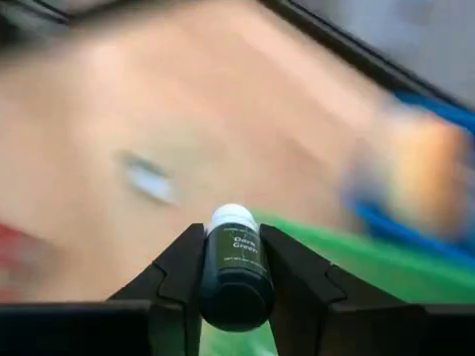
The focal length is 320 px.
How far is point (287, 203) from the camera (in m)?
0.26
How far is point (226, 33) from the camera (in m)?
0.43
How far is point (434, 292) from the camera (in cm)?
16.7
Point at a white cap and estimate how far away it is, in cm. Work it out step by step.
Position in the image: (233, 215)
Opposite edges: (213, 219), (252, 217)
Span in pixels = √((252 - 213)² + (219 - 217)²) = 39 px
Real span ≈ 1.3 cm
Depth = focal length · real span / span in pixels = 320 · 1.3 / 39 = 10.7 cm
